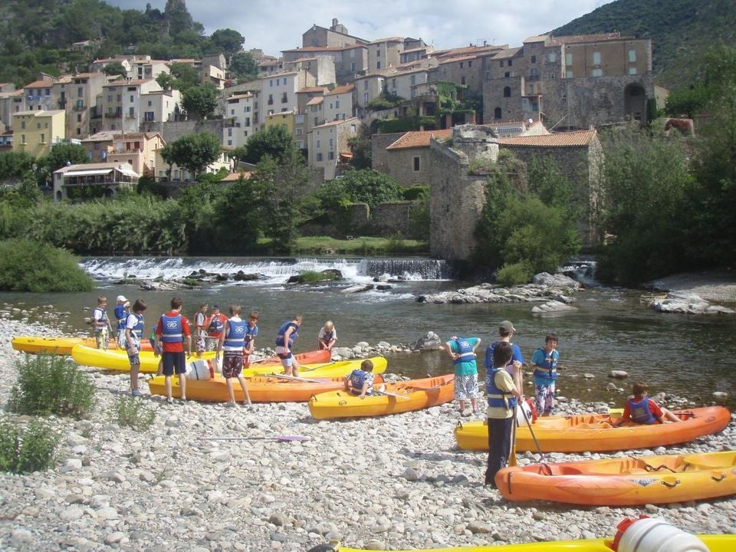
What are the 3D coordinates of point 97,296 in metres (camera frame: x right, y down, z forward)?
(-10.36, 0.78, 26.75)

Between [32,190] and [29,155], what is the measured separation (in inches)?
415

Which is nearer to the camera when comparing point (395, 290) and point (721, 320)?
point (721, 320)

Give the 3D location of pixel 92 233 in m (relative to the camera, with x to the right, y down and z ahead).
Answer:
(-18.72, -2.89, 47.41)

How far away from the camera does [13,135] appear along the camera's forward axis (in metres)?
75.8

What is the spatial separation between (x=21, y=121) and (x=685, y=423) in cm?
8217

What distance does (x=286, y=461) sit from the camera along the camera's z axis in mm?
7406

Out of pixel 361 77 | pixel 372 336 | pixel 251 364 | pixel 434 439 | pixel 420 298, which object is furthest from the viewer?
pixel 361 77

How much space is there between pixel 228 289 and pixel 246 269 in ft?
19.8

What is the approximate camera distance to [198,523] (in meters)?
5.49

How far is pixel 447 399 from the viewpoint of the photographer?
1053cm

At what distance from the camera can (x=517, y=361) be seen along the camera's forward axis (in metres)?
7.70

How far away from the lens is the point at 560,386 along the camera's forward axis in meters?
11.9

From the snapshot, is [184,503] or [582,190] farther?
[582,190]

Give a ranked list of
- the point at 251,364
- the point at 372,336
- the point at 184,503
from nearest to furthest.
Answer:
1. the point at 184,503
2. the point at 251,364
3. the point at 372,336

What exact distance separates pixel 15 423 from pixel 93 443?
3.04ft

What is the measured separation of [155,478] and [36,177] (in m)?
68.4

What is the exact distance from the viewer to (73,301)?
25000 mm

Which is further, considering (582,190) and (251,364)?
(582,190)

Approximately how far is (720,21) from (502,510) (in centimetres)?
8786

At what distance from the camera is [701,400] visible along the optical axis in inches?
426

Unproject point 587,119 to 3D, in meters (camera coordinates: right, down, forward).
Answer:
(18.47, -13.18, 58.69)

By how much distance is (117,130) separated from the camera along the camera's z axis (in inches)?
3123
